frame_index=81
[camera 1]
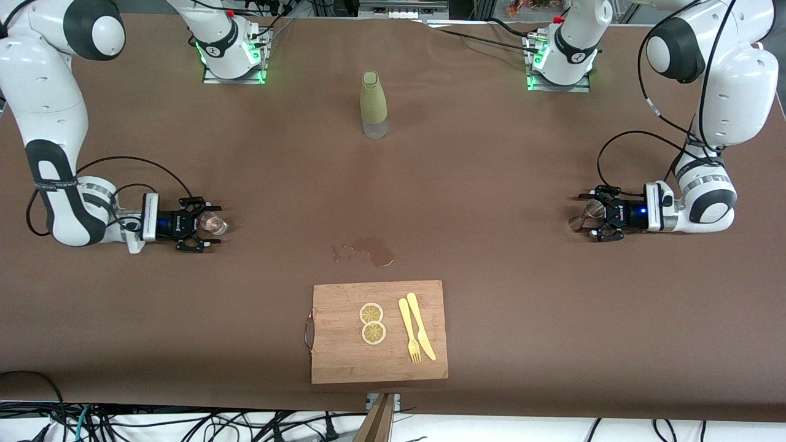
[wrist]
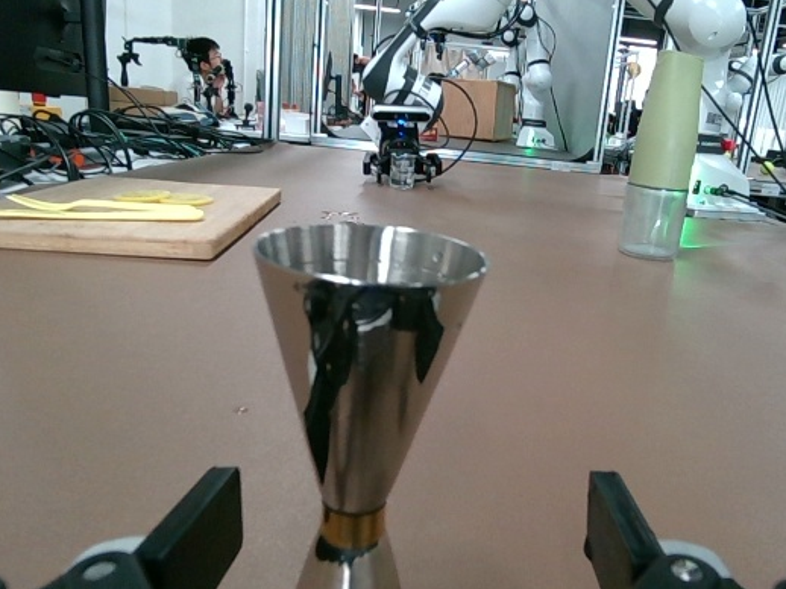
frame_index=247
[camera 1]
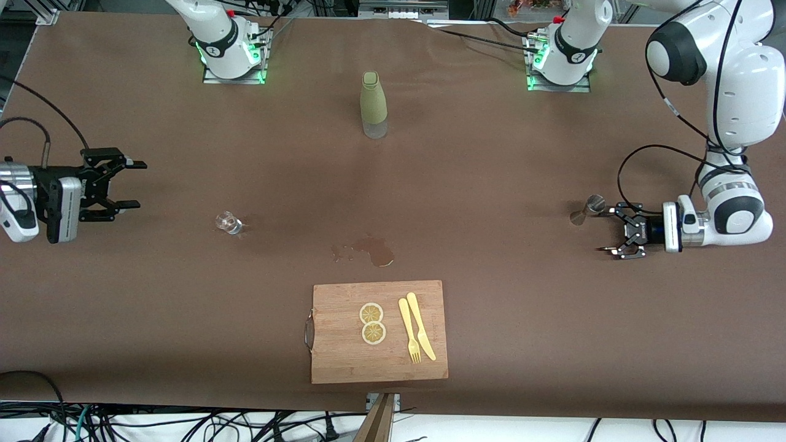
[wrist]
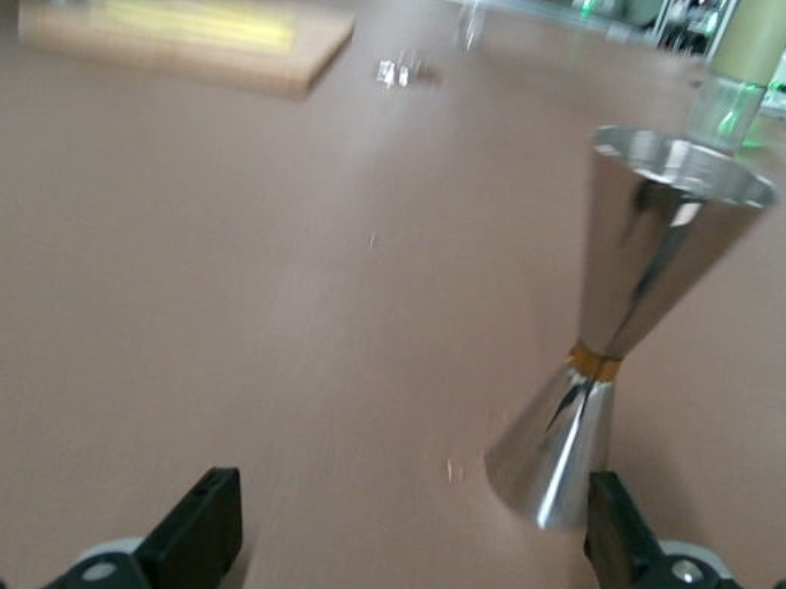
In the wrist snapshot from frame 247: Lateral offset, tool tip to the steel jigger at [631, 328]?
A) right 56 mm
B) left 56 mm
A)
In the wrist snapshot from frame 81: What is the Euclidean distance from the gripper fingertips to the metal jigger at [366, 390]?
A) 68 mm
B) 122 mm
A)
